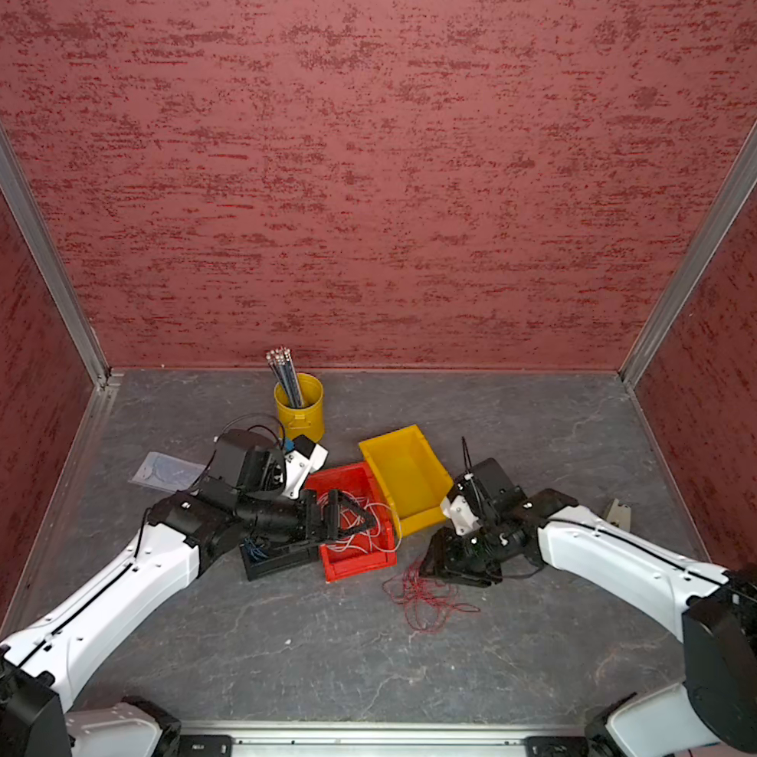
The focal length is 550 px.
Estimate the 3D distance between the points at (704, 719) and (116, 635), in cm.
51.6
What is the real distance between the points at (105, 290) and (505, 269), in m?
0.790
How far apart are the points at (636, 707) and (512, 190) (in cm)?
78.1
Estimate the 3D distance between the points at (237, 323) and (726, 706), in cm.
99.6
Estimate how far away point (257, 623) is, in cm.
88.2
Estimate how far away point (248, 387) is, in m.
1.206
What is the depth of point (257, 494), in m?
0.668
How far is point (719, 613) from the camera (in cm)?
44.7
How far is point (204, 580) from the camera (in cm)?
92.6
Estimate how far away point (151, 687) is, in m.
0.823
